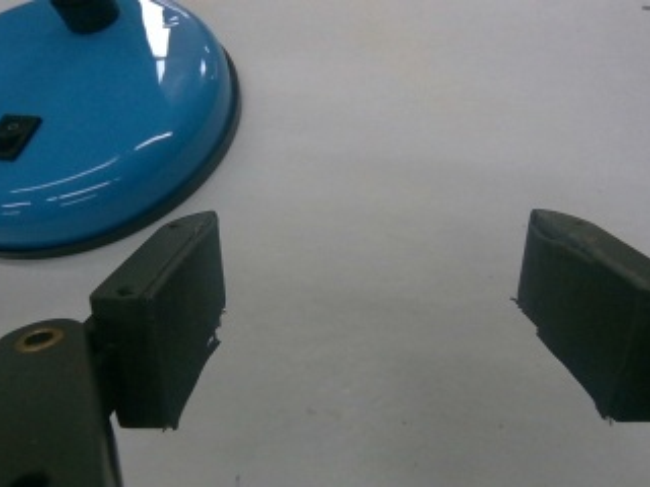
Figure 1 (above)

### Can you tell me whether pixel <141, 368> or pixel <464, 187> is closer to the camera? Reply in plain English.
Out of pixel <141, 368> and pixel <464, 187>, closest to the camera is pixel <141, 368>.

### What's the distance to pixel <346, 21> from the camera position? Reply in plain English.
Measured from the camera, pixel <346, 21> is 0.229 m away.

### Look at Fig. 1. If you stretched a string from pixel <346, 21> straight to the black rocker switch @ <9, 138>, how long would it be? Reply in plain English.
The real-world distance between pixel <346, 21> and the black rocker switch @ <9, 138> is approximately 0.162 m.

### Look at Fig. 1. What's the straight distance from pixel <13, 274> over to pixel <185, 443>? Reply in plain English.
The vector from pixel <13, 274> to pixel <185, 443> has a length of 0.093 m.

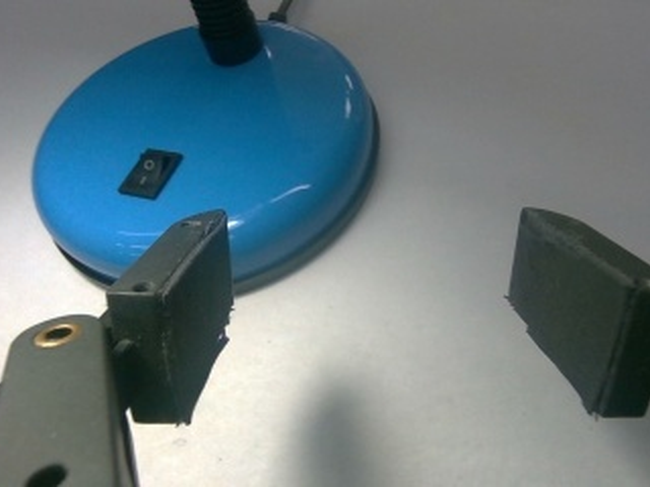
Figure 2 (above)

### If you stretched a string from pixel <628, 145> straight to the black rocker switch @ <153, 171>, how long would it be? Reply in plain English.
The 3D distance between pixel <628, 145> and the black rocker switch @ <153, 171> comes to 0.181 m.

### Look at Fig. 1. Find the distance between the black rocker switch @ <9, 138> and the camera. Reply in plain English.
In camera coordinates, the black rocker switch @ <9, 138> has a depth of 0.161 m.

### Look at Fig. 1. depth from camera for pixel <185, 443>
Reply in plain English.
Pixel <185, 443> sits 0.130 m from the camera.

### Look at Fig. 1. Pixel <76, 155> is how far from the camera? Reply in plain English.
By my estimate, pixel <76, 155> is 0.160 m from the camera.

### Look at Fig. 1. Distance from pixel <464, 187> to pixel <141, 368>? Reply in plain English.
Pixel <141, 368> and pixel <464, 187> sit about 0.135 m from each other.

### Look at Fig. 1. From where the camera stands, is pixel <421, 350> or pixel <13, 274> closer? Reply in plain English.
In the comparison between pixel <421, 350> and pixel <13, 274>, the closer to the camera is pixel <421, 350>.

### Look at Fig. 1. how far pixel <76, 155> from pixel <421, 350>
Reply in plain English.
The distance of pixel <76, 155> from pixel <421, 350> is about 0.138 m.

